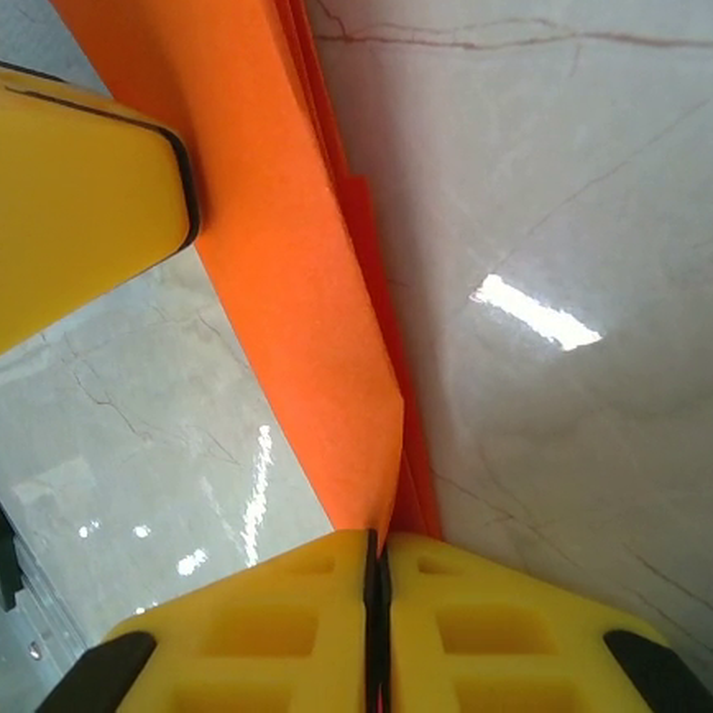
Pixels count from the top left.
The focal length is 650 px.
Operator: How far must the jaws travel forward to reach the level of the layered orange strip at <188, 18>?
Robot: approx. 2.0 centimetres
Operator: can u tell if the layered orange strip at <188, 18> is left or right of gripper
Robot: left
